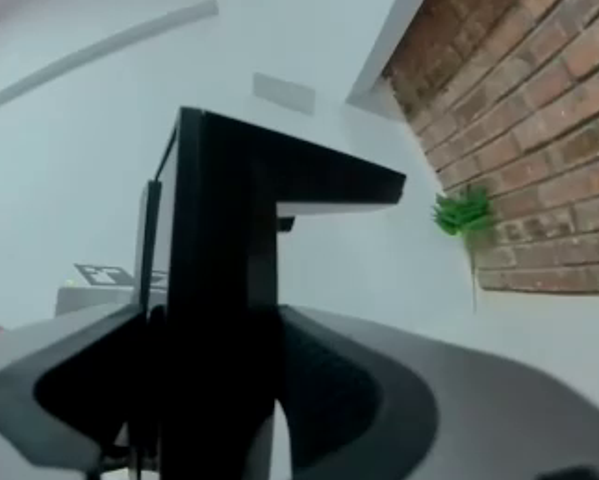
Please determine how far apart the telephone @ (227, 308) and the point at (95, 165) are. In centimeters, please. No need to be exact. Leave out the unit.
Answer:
104
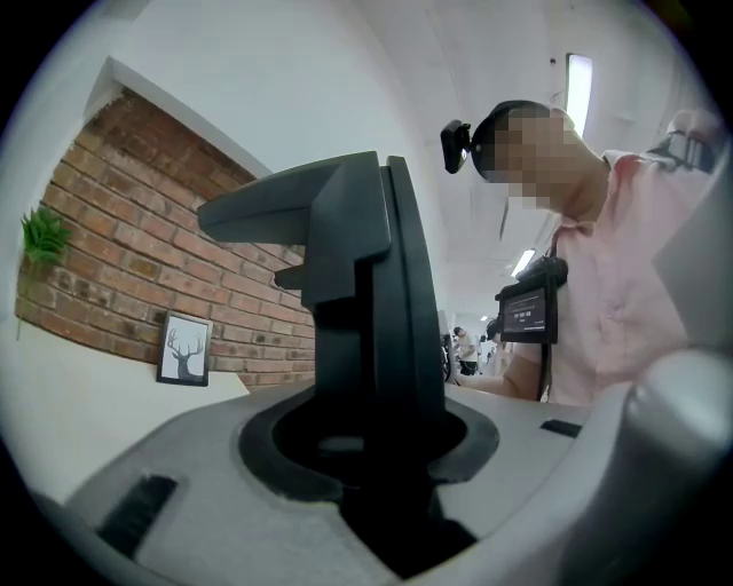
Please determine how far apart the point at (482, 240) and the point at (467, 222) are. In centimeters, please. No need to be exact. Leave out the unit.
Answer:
64
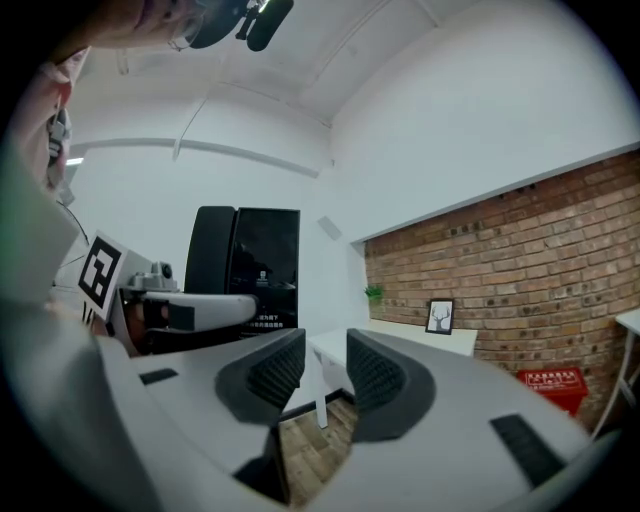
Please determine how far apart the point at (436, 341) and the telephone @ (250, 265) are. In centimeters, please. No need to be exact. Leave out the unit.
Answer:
88
